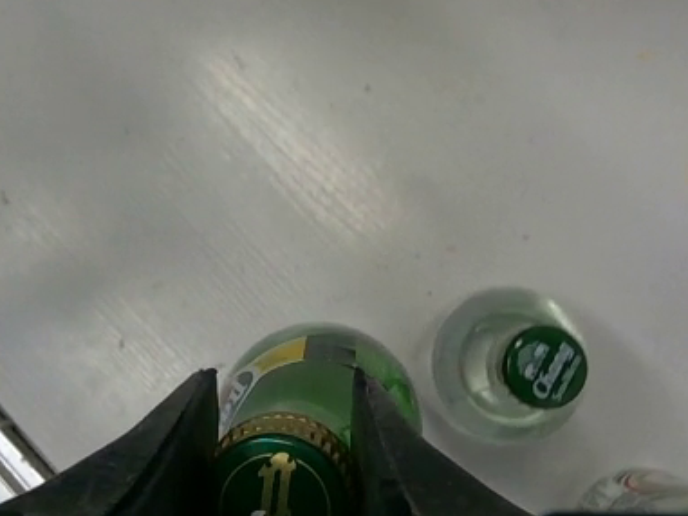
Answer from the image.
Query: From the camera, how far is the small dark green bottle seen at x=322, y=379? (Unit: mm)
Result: 149 millimeters
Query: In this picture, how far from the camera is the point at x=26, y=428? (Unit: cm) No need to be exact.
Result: 39 centimeters
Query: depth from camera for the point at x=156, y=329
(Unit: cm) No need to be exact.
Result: 40 centimeters
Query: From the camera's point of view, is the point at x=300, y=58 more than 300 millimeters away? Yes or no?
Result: Yes
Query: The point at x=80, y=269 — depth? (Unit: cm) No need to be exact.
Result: 41 centimeters
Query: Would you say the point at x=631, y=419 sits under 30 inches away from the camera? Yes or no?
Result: Yes
